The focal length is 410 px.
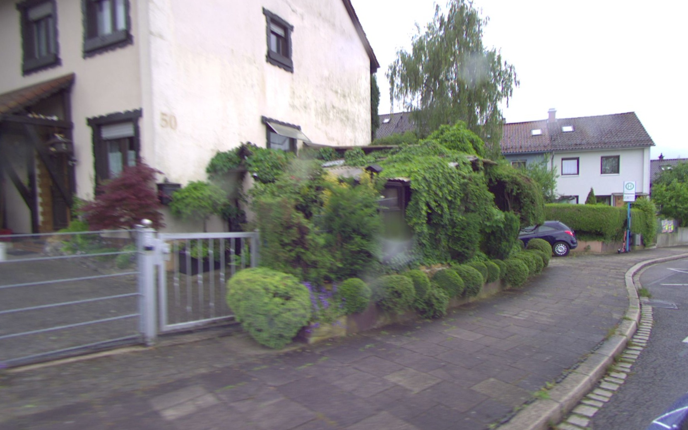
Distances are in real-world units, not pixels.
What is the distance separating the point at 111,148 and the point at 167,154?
2.04 m

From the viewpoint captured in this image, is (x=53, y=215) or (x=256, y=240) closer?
(x=256, y=240)

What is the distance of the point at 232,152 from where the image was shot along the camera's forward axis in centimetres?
819

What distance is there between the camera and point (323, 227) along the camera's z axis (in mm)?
5675

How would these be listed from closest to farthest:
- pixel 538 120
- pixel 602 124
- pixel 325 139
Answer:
1. pixel 325 139
2. pixel 602 124
3. pixel 538 120

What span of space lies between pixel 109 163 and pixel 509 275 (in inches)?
325

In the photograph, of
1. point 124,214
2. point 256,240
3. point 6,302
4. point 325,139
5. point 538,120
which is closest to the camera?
point 256,240

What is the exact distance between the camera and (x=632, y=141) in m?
28.9

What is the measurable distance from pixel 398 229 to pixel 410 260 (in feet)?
1.65

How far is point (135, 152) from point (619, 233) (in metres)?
20.5

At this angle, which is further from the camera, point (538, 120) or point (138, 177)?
point (538, 120)

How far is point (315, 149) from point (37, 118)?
6.02 metres

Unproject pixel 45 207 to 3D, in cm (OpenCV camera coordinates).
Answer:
(-671, -16, 913)

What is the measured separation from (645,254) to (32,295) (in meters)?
21.5

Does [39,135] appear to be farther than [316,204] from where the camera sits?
Yes

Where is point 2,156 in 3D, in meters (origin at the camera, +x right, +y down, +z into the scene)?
(-7.24, -1.19, 8.60)

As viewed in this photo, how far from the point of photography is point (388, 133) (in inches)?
575

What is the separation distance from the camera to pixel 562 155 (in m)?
30.8

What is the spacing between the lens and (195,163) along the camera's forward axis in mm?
7835

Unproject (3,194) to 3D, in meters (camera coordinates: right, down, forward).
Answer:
(-8.21, -0.47, 9.76)

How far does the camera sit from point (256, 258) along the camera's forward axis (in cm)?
481

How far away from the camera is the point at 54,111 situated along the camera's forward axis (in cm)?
874

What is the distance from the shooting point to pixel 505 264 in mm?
7880
